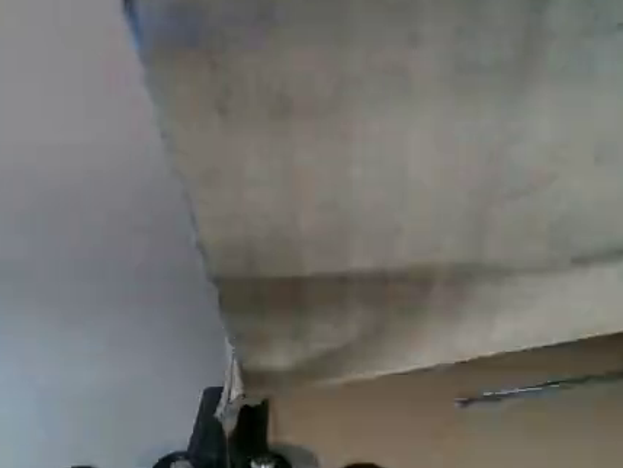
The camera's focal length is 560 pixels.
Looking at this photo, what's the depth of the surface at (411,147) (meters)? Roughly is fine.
0.13 meters
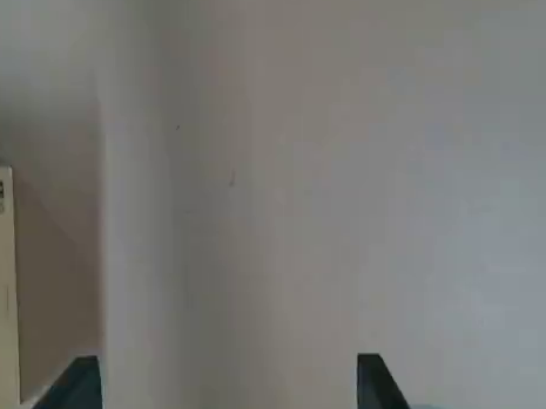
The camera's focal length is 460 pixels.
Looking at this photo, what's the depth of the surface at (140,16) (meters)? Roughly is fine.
0.57 meters
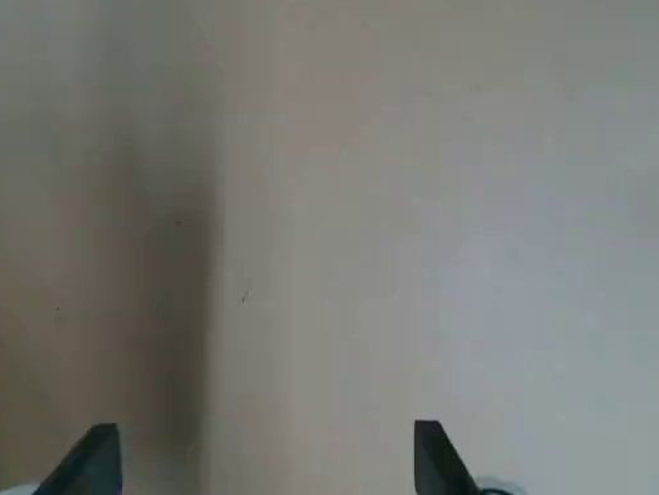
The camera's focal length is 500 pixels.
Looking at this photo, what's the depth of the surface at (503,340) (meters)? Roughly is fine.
0.54 meters
